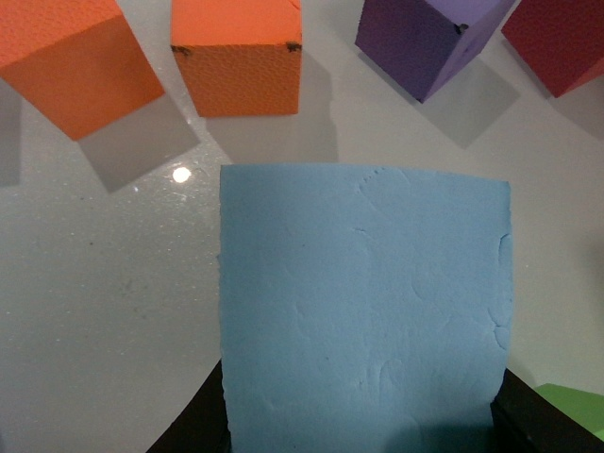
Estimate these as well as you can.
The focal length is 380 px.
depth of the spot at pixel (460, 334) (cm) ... 7
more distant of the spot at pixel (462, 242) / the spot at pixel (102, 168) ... spot at pixel (102, 168)
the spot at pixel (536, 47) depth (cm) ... 23
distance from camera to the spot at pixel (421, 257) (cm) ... 7
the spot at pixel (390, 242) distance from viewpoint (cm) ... 7
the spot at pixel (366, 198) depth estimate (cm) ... 7
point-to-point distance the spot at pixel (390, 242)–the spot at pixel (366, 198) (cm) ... 1
